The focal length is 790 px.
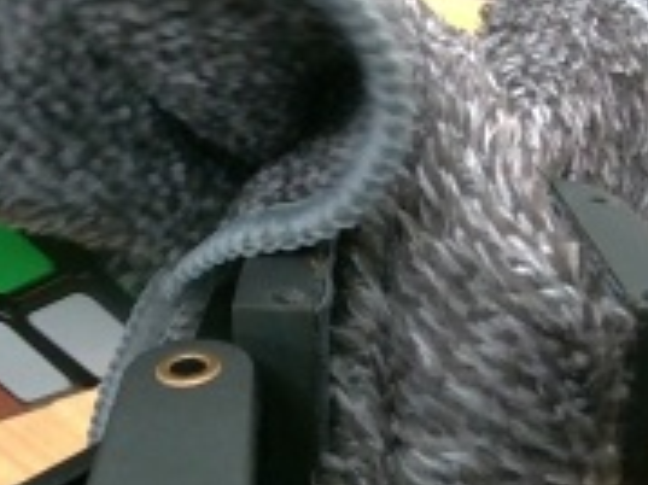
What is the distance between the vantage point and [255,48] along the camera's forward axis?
85mm

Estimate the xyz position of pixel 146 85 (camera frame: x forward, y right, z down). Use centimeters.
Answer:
(8.9, -2.0, -1.8)

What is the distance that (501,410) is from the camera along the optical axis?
7.9 cm

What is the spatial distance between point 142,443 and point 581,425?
0.140 feet

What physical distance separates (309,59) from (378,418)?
0.039 meters

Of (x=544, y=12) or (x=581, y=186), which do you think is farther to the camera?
(x=544, y=12)

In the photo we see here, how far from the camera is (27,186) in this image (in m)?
0.103

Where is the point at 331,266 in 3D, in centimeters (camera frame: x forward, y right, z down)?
(8.4, 0.1, 0.2)

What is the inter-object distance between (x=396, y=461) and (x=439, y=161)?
32 millimetres

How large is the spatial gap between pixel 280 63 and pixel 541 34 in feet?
0.154

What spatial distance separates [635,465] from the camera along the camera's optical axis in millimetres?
80

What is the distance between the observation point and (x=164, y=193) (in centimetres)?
9.5

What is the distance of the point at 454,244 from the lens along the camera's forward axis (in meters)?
0.083

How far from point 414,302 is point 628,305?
2.2cm

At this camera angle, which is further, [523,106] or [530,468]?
[523,106]

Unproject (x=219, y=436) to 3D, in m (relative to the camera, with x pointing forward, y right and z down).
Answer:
(0.064, -0.008, 0.015)

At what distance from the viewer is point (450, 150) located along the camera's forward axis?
0.282 ft

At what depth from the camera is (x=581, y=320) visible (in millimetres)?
77

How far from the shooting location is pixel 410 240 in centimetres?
8.5

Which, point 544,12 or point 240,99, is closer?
point 240,99
